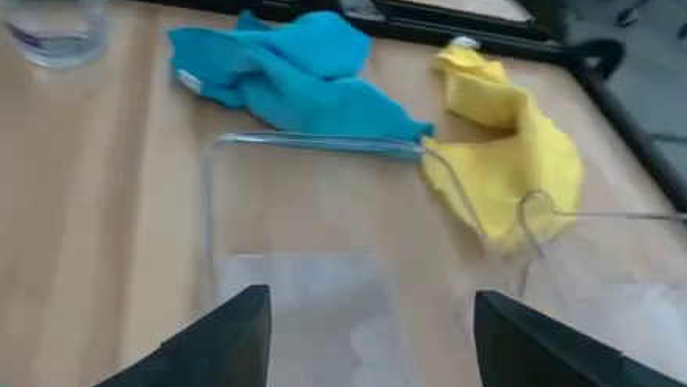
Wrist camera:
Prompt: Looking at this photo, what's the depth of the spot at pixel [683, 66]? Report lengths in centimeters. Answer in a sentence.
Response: Looking through the camera, the spot at pixel [683, 66] is about 305.8 cm away.

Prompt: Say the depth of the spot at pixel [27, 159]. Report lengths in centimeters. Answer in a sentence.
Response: From where the picture was taken, the spot at pixel [27, 159] is about 36.3 cm away.

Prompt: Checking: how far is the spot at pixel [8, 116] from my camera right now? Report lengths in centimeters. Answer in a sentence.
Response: The spot at pixel [8, 116] sits 38.6 cm from the camera.

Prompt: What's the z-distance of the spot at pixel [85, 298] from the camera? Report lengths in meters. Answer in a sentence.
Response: From where the picture was taken, the spot at pixel [85, 298] is about 0.304 m away.

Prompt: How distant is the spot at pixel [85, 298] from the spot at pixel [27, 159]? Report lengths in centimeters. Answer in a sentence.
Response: The vector from the spot at pixel [27, 159] to the spot at pixel [85, 298] has a length of 13.0 cm.

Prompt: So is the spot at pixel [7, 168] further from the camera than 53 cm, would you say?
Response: no

